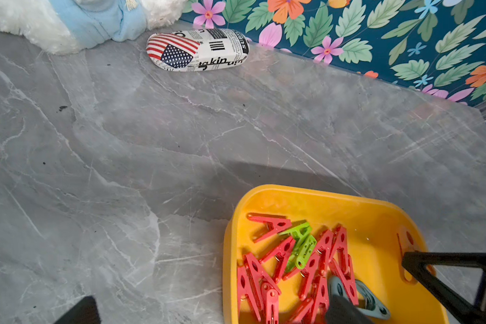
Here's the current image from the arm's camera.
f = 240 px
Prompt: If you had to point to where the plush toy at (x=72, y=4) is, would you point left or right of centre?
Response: left

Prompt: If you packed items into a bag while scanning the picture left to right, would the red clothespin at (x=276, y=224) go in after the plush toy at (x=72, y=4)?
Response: yes

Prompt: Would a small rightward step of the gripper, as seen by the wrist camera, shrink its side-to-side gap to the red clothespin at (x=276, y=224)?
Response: yes

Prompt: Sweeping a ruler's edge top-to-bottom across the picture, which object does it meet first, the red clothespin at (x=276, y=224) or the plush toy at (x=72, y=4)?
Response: the plush toy

